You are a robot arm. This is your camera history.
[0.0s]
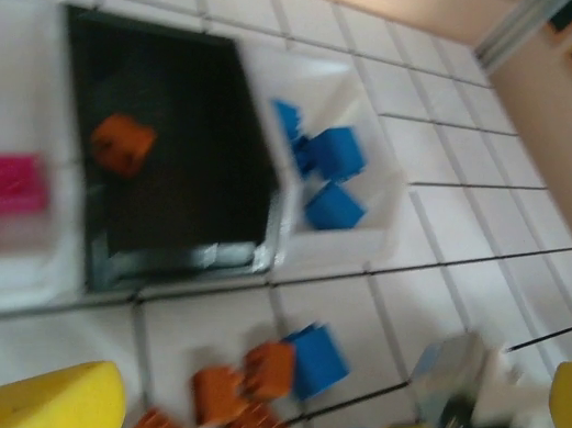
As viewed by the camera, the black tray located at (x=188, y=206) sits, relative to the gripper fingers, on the left.
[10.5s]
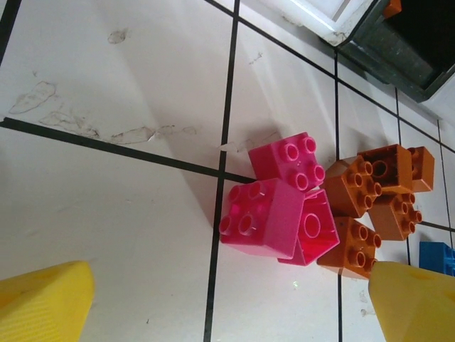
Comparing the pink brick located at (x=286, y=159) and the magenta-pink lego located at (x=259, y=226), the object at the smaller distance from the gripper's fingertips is the magenta-pink lego.
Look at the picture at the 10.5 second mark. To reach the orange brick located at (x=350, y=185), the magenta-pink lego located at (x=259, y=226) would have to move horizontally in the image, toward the right.
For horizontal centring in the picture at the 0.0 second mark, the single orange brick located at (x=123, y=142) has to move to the right.
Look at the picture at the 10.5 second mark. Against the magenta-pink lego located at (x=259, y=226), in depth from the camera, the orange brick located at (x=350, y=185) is farther.
